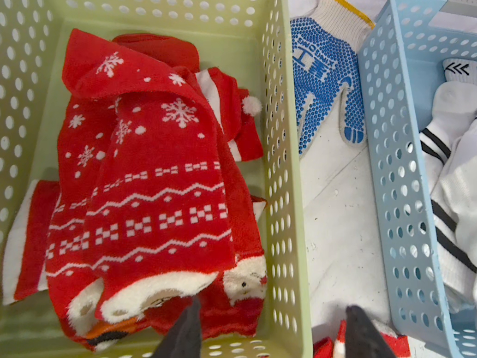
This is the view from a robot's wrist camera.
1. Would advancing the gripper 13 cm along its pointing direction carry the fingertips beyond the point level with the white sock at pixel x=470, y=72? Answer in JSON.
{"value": false}
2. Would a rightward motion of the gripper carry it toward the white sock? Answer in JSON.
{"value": true}
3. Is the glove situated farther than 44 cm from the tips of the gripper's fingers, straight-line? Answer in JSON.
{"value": false}
